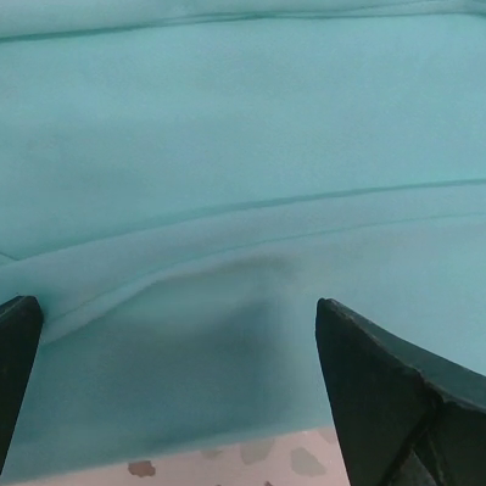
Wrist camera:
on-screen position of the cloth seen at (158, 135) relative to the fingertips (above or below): above
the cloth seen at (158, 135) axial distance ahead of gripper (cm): 6
